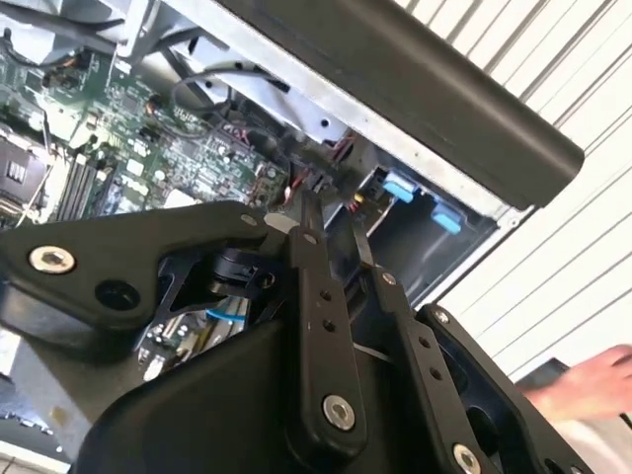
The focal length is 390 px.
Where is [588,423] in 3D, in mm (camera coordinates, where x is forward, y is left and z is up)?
(806, -569, -391)

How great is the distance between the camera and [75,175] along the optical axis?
354mm

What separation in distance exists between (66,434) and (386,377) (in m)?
0.062

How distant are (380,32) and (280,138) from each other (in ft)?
0.617

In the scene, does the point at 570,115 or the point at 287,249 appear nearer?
the point at 287,249

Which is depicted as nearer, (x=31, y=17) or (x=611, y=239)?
(x=31, y=17)

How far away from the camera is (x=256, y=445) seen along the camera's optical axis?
2.41 inches

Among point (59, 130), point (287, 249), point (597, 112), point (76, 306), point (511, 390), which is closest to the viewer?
point (76, 306)

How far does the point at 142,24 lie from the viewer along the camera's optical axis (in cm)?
16.8

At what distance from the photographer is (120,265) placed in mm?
73

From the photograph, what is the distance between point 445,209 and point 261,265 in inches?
4.90

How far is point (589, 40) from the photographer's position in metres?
0.288

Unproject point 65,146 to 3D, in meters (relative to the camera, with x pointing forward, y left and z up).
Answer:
(0.351, 0.226, 0.080)

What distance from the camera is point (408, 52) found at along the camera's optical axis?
0.513 feet

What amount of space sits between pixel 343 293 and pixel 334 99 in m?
0.100

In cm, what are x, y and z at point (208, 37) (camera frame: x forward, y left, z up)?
(21.9, 6.0, 11.2)

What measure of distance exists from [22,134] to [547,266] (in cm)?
51.2

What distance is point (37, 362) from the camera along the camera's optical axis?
63 millimetres

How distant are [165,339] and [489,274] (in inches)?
14.51

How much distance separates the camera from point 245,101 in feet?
1.063

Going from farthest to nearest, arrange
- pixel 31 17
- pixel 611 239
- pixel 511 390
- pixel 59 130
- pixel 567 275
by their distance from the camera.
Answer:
pixel 567 275, pixel 611 239, pixel 59 130, pixel 31 17, pixel 511 390

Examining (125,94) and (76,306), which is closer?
(76,306)

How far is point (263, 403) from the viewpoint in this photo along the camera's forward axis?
6.8 cm
